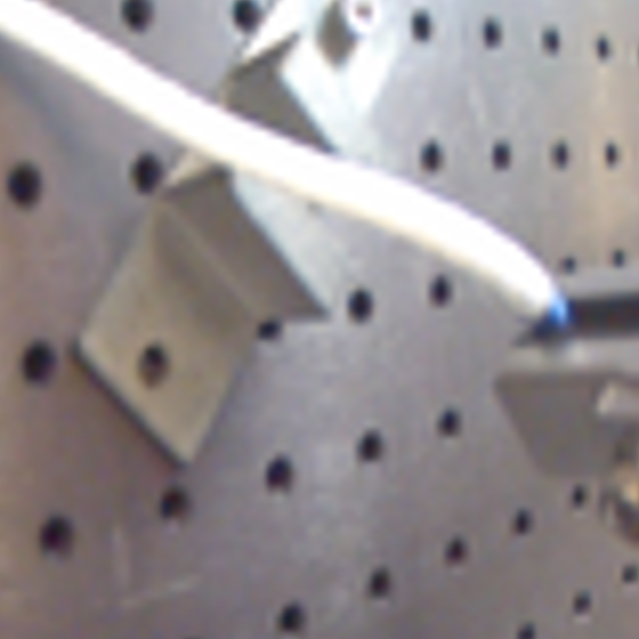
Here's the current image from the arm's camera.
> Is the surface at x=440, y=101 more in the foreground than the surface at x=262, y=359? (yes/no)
No.
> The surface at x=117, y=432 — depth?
6.2 inches.
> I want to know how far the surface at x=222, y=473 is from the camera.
6.7 inches.
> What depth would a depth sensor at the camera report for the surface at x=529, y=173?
8.8 inches.
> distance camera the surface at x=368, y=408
7.5 inches.
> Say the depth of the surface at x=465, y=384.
8.2 inches.
